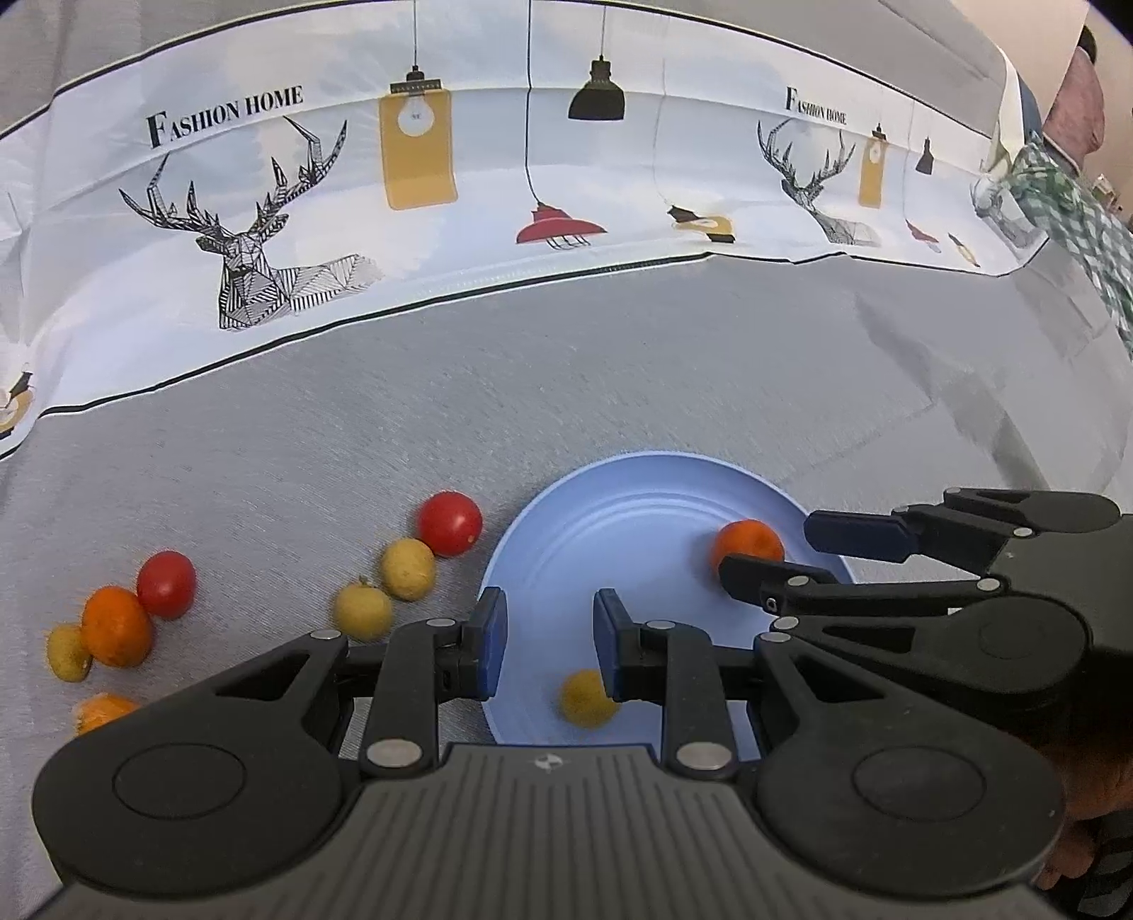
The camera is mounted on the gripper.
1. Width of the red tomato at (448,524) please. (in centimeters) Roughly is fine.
3 cm.
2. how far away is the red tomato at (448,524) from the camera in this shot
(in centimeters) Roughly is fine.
24 cm.
